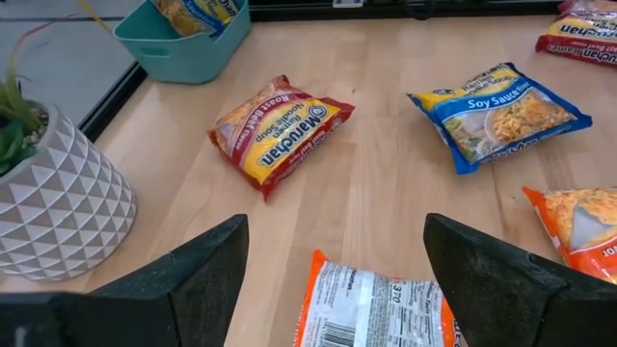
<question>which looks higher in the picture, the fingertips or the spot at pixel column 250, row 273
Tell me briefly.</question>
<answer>The fingertips are higher in the picture.</answer>
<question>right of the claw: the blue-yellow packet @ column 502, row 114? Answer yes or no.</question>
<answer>yes</answer>
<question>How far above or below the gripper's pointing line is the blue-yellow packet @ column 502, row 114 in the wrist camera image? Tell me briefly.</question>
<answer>About 9 mm up.</answer>
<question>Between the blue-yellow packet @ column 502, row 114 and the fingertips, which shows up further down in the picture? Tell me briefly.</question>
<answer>The fingertips are further down in the picture.</answer>
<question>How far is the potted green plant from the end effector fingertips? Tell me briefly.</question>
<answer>About 248 mm from the potted green plant.</answer>
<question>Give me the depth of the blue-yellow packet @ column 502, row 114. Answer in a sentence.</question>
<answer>I'd estimate 302 mm.</answer>
